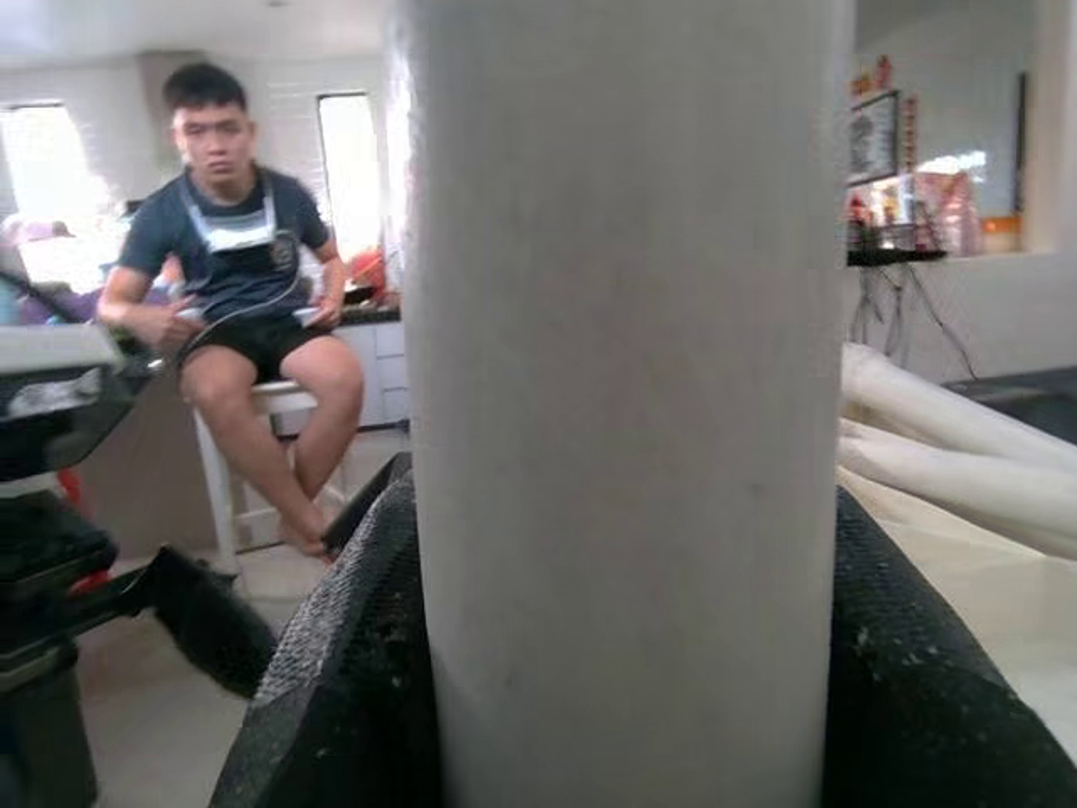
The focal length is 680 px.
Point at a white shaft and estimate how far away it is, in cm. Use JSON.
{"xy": [623, 167], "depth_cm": 5.2}
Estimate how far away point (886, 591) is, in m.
0.06
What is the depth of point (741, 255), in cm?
5.3
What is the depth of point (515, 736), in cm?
5.6
